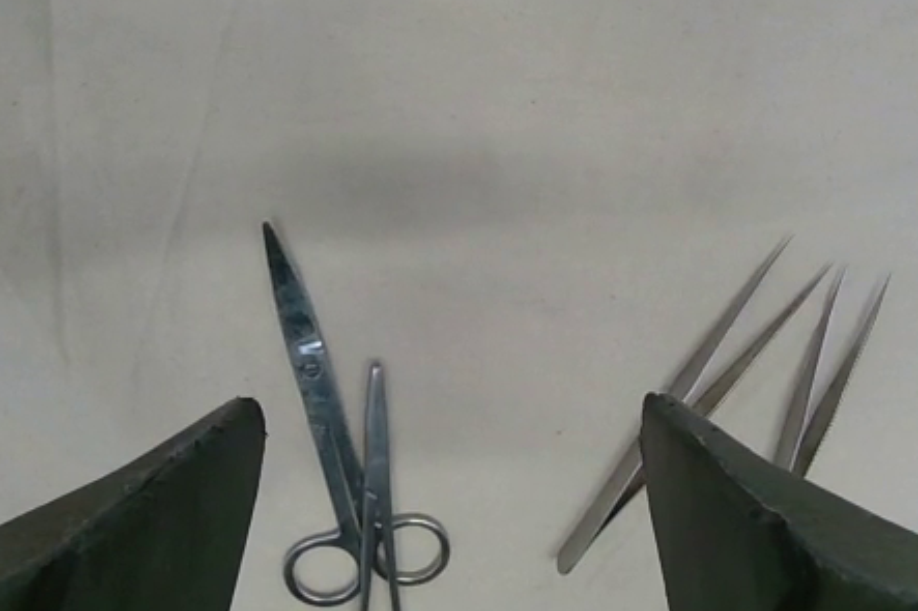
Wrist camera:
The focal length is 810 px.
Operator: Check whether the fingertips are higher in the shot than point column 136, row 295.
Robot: no
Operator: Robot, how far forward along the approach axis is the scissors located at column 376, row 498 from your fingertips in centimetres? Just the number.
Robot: 3.6
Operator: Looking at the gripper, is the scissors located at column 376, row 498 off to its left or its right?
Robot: left
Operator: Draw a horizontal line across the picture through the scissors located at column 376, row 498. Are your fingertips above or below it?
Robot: above
